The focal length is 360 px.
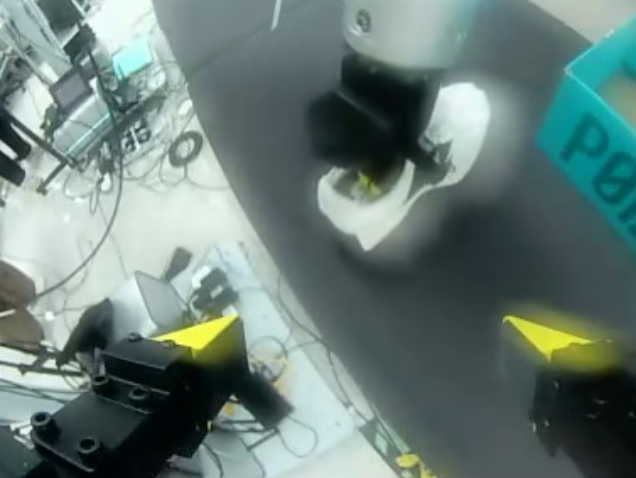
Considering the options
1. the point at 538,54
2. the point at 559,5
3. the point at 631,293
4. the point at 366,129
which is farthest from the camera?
the point at 559,5

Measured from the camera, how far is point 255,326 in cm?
114.6

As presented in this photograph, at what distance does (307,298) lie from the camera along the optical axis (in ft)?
1.52

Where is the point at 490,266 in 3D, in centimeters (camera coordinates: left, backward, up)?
(-21.3, -41.1, -3.8)

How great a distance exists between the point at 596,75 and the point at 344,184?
435 millimetres

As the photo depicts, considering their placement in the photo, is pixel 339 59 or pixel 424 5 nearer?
pixel 424 5

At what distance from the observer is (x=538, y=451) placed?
12.64 inches

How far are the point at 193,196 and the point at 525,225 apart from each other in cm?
140.0

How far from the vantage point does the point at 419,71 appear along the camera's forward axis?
0.23 metres

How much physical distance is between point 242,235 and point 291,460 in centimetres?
84.4

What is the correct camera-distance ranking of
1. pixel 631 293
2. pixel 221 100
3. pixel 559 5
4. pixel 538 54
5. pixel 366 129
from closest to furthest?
pixel 366 129
pixel 631 293
pixel 538 54
pixel 221 100
pixel 559 5

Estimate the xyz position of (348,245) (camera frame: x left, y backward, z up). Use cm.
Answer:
(-4.0, -47.0, -0.9)

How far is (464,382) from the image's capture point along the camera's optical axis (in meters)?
0.38

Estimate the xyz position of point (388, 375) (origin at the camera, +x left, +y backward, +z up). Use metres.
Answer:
(-0.080, -0.407, -0.168)

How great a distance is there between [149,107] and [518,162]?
1.97 metres

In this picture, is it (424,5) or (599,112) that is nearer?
(424,5)

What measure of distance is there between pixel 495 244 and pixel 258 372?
902 mm

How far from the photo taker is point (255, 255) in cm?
130.9

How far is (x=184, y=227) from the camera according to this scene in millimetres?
1484

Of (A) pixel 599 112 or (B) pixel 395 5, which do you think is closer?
(B) pixel 395 5

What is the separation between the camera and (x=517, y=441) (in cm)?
33.5

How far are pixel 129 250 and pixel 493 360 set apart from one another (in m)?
1.61

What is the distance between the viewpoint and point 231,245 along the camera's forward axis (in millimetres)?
1289
